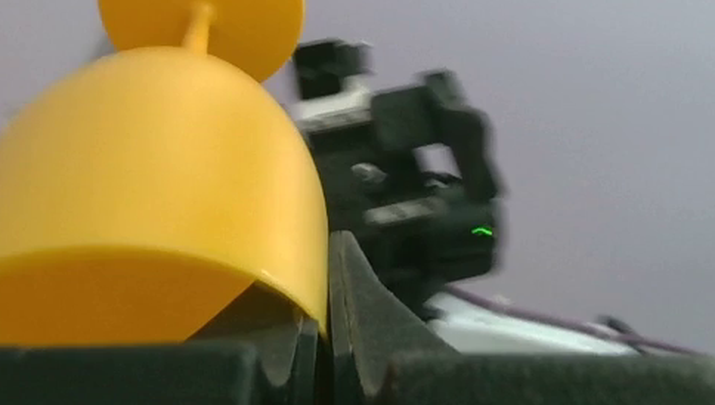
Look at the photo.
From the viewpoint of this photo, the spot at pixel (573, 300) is 87 centimeters away.
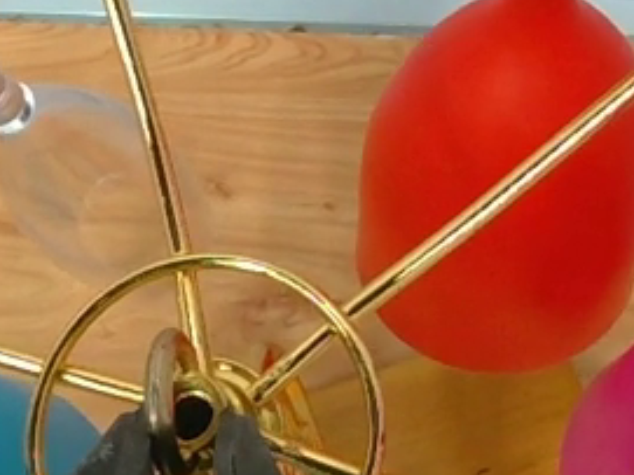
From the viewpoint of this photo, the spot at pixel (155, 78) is 53 centimeters away.
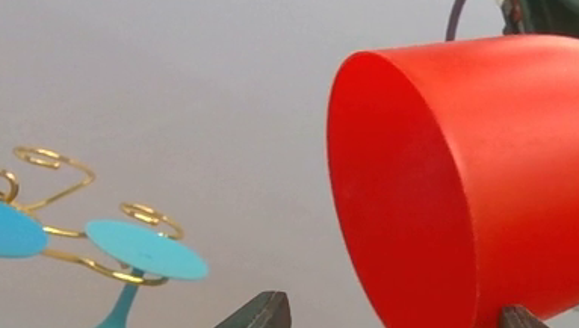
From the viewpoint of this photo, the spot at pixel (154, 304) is 83 centimeters away.
